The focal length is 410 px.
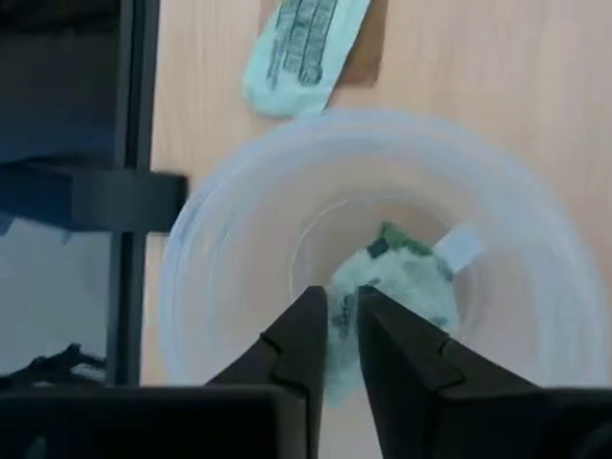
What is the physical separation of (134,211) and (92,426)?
145mm

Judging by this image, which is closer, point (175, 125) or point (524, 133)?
point (524, 133)

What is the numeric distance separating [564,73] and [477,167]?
0.122 ft

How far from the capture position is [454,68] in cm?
13.4

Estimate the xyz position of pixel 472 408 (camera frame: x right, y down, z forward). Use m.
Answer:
(0.020, 0.021, 0.049)

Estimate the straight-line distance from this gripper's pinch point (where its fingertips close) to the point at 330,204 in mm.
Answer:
44

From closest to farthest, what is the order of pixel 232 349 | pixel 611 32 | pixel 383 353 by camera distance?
pixel 383 353 → pixel 611 32 → pixel 232 349

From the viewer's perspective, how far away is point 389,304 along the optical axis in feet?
0.30

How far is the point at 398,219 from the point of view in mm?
138

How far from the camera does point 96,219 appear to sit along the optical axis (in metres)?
0.17

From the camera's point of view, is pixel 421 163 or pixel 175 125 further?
pixel 175 125

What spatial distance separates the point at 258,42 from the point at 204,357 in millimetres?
120

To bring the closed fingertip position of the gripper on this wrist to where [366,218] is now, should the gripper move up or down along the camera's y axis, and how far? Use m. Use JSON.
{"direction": "up", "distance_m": 0.023}

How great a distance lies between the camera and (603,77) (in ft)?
0.40

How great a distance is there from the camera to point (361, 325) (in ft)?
0.33

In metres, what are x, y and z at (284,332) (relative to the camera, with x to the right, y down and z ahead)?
(-0.004, 0.019, 0.077)

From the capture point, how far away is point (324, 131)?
14.4cm

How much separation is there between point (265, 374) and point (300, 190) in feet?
0.30

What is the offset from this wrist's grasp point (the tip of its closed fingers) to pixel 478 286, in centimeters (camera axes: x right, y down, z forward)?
(4.6, -0.1, 2.1)

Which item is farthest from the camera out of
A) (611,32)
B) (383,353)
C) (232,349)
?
(232,349)

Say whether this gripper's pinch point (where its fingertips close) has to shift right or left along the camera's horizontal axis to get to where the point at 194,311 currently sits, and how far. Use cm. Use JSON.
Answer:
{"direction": "left", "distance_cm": 5.2}

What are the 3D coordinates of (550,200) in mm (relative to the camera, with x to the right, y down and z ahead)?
(75, -9, 127)

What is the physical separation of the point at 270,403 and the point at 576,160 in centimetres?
12.9

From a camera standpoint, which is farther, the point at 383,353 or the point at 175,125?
the point at 175,125

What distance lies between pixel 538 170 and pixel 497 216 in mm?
19

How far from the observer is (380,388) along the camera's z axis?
8.4 centimetres

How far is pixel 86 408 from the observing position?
0.04m
